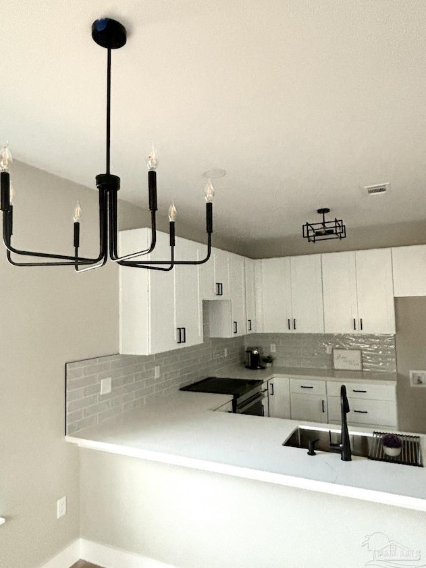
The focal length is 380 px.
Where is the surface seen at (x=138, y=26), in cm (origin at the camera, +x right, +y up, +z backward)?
(-24, 83, -124)

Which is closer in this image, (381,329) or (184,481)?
(184,481)

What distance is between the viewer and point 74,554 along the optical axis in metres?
2.55

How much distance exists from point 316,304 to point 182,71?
11.8ft

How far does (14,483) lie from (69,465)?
44cm

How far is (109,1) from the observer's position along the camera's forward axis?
114 cm

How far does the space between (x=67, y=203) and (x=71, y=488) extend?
1932 mm

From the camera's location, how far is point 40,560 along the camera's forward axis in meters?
2.34

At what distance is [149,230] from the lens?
3003 millimetres

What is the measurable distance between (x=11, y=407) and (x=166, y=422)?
1.03 meters

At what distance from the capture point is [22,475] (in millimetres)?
2231

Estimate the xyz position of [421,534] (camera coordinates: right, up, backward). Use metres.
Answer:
(0.99, -1.19, -1.82)

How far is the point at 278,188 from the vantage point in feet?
9.56

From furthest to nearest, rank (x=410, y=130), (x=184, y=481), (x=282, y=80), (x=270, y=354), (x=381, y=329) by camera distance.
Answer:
(x=270, y=354) → (x=381, y=329) → (x=184, y=481) → (x=410, y=130) → (x=282, y=80)

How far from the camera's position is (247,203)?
3.32 metres

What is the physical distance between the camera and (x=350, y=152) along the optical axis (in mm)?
2266

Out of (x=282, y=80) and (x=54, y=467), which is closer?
(x=282, y=80)

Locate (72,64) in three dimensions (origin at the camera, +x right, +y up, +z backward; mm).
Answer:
(-516, 807, -1406)

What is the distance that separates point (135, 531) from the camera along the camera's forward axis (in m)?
2.48

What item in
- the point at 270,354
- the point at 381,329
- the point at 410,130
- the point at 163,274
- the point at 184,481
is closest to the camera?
the point at 410,130

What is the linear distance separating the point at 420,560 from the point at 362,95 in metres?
2.15

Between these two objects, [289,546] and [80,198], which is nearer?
[289,546]

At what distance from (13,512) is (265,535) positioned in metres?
1.43
